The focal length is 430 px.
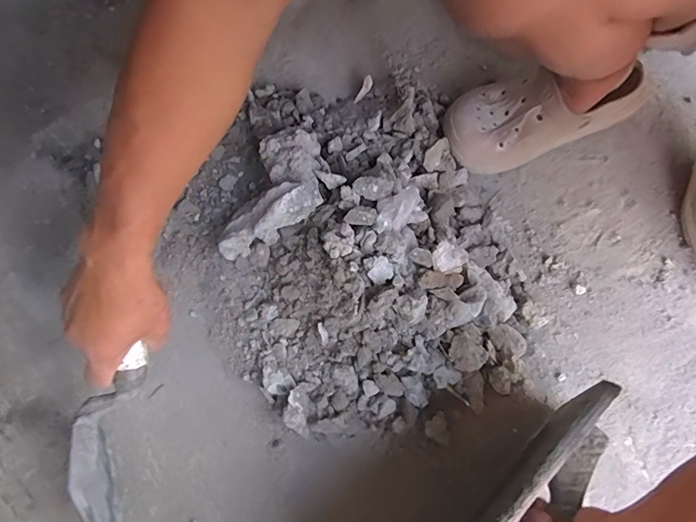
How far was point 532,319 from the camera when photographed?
524 millimetres

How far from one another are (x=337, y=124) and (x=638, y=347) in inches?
18.41

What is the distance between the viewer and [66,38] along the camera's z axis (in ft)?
1.994

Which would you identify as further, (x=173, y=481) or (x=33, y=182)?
(x=33, y=182)

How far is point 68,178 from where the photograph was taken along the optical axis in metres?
0.567

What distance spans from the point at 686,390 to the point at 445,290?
32.4 centimetres

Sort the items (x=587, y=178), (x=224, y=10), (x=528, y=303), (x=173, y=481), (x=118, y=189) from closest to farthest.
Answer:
1. (x=224, y=10)
2. (x=118, y=189)
3. (x=173, y=481)
4. (x=528, y=303)
5. (x=587, y=178)

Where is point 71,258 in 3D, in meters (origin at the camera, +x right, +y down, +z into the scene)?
(-0.355, -0.003, 0.548)

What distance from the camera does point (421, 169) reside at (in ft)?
1.883

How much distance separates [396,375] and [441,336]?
0.067 m

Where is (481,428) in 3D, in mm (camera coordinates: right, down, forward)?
(151, 190, 498)

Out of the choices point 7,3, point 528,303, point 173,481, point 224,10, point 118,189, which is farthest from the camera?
point 7,3

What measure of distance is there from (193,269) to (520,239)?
421 millimetres

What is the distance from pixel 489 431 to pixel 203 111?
443mm

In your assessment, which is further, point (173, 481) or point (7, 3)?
point (7, 3)

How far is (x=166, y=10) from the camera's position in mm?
268

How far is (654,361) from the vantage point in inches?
20.96

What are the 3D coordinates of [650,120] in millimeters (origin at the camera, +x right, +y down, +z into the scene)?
(435, -203, 640)

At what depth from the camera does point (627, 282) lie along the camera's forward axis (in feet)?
1.847

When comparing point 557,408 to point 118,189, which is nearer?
point 118,189

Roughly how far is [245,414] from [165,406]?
94 mm

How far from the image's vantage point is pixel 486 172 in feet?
1.945

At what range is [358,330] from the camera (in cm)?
47.1
